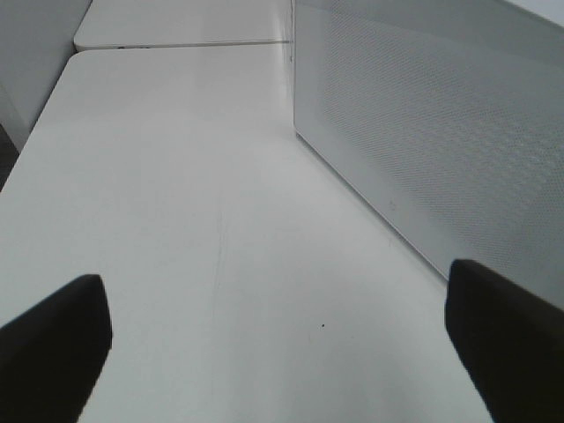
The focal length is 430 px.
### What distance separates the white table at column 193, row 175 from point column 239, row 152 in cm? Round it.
6

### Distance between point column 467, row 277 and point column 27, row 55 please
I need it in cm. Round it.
62

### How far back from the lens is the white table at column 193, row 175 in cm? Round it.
50

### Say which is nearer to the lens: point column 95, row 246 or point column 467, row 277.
point column 467, row 277

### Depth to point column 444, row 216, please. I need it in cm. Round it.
37

